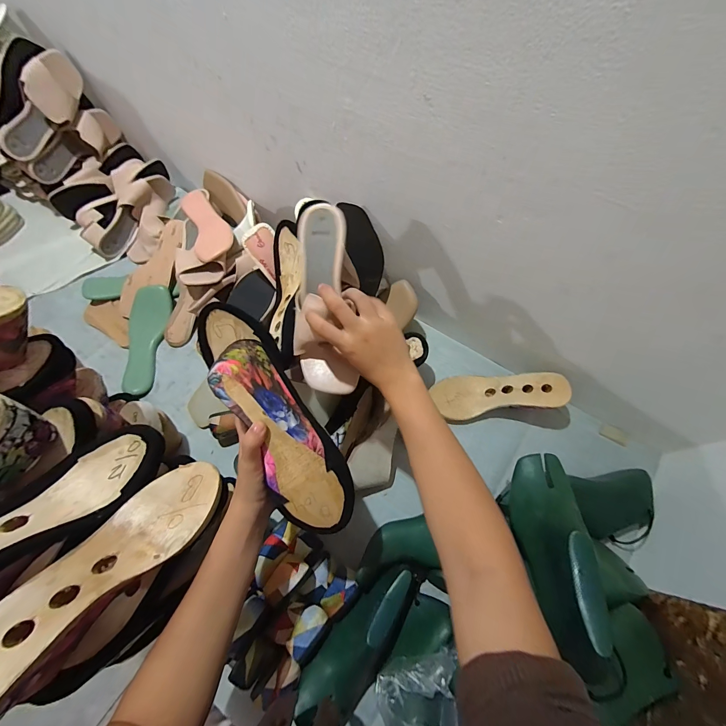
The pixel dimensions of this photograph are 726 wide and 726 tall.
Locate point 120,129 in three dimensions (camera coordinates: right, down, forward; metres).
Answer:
(-0.607, -0.583, 0.833)

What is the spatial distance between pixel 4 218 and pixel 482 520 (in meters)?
1.181

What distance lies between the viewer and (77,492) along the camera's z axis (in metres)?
0.351

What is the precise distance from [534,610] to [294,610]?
33.8 cm

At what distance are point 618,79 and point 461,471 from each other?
0.354 metres

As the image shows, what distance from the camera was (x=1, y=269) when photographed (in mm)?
774

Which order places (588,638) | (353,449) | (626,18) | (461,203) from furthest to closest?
1. (353,449)
2. (461,203)
3. (588,638)
4. (626,18)

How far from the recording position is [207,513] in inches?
13.88

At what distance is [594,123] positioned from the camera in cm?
29.7

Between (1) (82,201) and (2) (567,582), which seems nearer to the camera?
(2) (567,582)

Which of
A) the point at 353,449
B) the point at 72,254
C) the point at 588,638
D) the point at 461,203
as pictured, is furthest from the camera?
the point at 72,254

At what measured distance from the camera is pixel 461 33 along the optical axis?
0.303 meters

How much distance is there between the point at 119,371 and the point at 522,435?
2.630 ft

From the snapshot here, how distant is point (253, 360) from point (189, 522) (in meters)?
0.181

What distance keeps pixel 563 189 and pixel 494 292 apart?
0.608 feet

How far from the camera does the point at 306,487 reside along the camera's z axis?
0.340 metres

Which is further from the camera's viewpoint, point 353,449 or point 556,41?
point 353,449

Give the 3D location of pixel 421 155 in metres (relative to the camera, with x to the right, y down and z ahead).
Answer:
(0.074, -0.263, 0.422)

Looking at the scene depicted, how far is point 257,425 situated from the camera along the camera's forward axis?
0.323m

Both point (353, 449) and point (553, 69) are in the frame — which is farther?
point (353, 449)

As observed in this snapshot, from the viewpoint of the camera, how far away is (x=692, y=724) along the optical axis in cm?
31.8

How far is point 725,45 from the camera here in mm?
226

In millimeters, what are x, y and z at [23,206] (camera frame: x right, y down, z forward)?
(-870, -399, 853)
